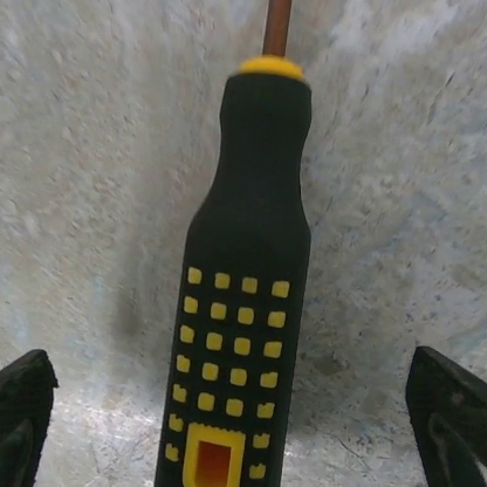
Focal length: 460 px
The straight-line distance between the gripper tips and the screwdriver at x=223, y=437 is 0.6 inches.
